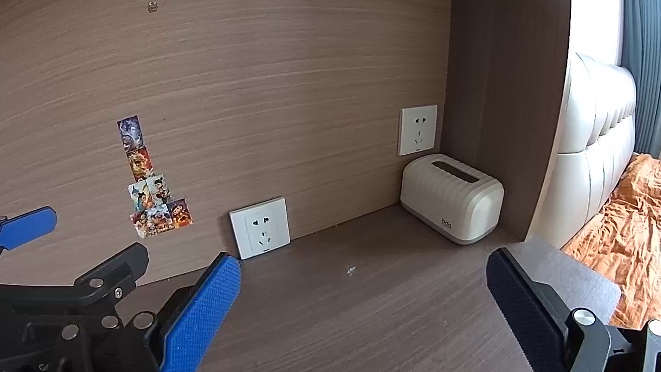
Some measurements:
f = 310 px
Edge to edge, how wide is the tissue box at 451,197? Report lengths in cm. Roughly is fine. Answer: roughly 13 cm
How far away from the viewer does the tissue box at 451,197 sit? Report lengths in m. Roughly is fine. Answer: roughly 0.46 m
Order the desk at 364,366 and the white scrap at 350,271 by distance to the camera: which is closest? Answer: the desk
